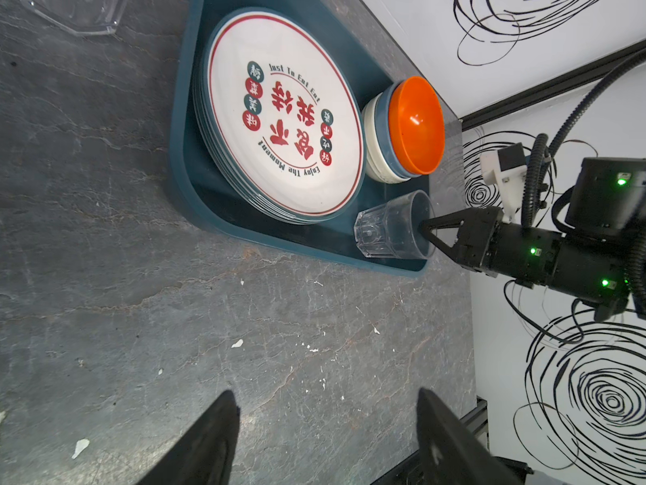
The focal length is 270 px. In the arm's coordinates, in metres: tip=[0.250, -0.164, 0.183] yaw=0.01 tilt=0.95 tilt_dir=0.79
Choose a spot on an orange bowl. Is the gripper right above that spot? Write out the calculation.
Orange bowl: at (416, 122)
Going straight down, the gripper lands at: (169, 338)
Gap right in the image ≈ 0.266 m
Gap up in the image ≈ 0.252 m
Image right, in the arm's axes = (cos(yaw), sin(yaw)) = (cos(0.01), sin(0.01)) = (1.000, 0.010)
Image up, in the arm's axes = (-sin(yaw), cos(yaw)) = (-0.010, 1.000)
Move = gap right · image right + gap up · image up = 0.266 · (1.000, 0.010) + 0.252 · (-0.010, 1.000) = (0.263, 0.255) m
Target = tip + move = (0.250, -0.164) + (0.263, 0.255) = (0.513, 0.091) m
Length of the move = √(0.263² + 0.255²) = 0.366 m
Lined up (within 0.02 m)? 0.366 ≥ 0.02, so no
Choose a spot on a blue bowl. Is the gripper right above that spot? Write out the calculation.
Blue bowl: at (381, 108)
Going straight down, the gripper lands at: (169, 338)
Gap right in the image ≈ 0.192 m
Gap up in the image ≈ 0.241 m
Image right, in the arm's axes = (cos(yaw), sin(yaw)) = (cos(0.01), sin(0.01)) = (1.000, 0.010)
Image up, in the arm's axes = (-sin(yaw), cos(yaw)) = (-0.010, 1.000)
Move = gap right · image right + gap up · image up = 0.192 · (1.000, 0.010) + 0.241 · (-0.010, 1.000) = (0.190, 0.243) m
Target = tip + move = (0.250, -0.164) + (0.190, 0.243) = (0.440, 0.079) m
Length of the move = √(0.190² + 0.243²) = 0.308 m
Lined up (within 0.02 m)? 0.308 ≥ 0.02, so no
